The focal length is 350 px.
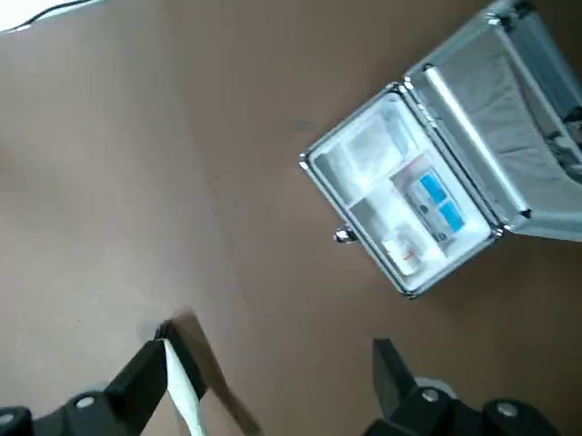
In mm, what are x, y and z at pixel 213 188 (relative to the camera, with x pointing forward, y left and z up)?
(577, 129, 51)

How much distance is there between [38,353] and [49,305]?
0.095 m

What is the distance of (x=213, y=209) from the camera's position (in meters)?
0.582

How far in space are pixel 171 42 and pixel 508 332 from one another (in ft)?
2.445

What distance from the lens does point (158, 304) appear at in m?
0.608

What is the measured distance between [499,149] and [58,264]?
690 millimetres

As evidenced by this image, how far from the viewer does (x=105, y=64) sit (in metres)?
0.546

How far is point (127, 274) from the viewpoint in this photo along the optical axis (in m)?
0.600

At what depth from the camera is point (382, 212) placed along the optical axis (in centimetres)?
50.2

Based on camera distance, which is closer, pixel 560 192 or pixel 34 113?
pixel 560 192

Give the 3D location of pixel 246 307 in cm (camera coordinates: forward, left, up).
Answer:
(60.9, 7.8, -15.2)

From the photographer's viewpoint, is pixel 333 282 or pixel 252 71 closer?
pixel 252 71

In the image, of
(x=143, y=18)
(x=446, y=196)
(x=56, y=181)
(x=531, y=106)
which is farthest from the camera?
(x=56, y=181)

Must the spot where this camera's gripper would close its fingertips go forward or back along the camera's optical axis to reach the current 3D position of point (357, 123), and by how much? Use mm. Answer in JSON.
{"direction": "forward", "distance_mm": 291}

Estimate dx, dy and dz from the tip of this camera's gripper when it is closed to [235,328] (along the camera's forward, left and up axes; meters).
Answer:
(0.459, 0.091, -0.136)

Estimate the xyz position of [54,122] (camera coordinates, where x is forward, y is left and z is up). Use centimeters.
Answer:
(56.0, 38.2, 15.6)

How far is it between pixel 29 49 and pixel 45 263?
34.5cm

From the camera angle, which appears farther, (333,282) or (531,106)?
(333,282)

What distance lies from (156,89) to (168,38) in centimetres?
7.9

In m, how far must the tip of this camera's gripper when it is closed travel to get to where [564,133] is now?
0.302

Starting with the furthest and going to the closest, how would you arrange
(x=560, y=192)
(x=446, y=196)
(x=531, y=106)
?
(x=446, y=196), (x=560, y=192), (x=531, y=106)

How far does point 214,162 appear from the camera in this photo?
570 mm

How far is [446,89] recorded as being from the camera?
1.409ft

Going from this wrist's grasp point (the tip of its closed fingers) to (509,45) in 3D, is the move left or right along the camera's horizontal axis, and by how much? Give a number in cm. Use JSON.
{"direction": "right", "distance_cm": 18.4}

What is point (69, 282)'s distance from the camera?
0.602 m

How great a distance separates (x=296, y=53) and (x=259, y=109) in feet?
0.339

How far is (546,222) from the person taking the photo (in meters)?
0.423
